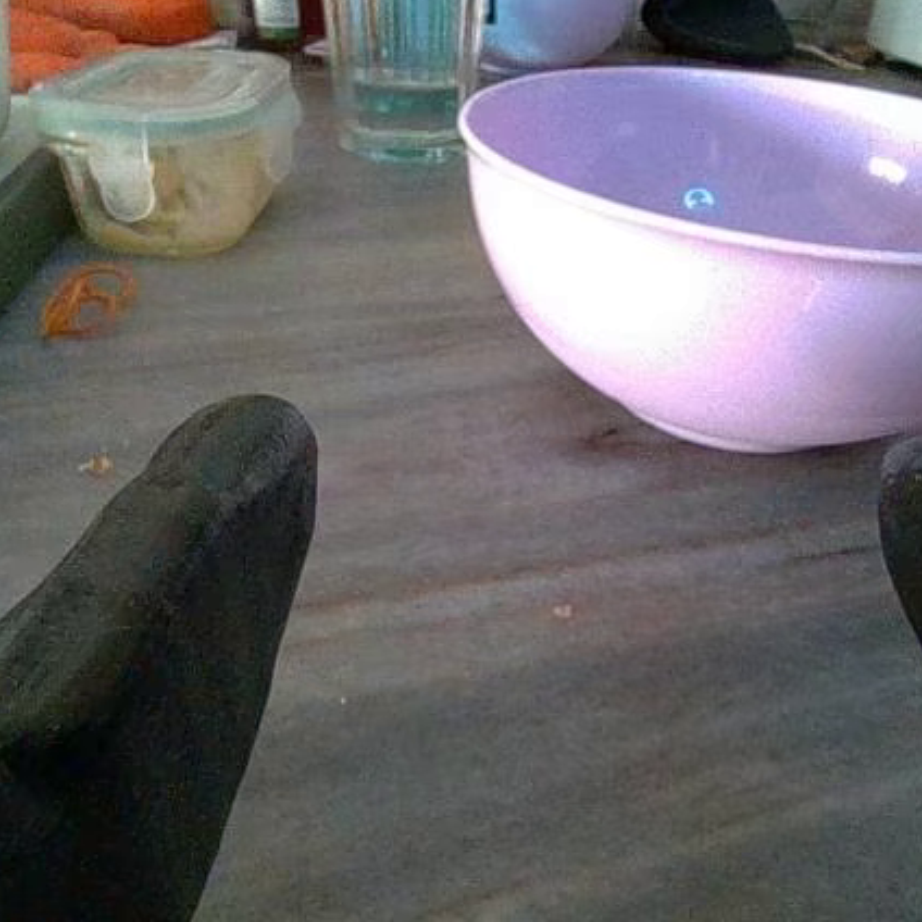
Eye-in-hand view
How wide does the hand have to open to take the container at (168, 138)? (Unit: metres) Around 0.068 m, I'd say.
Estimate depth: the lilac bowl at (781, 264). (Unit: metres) Roughly 0.140 m from the viewpoint.
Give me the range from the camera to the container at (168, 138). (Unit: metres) I'd estimate 0.244 m.
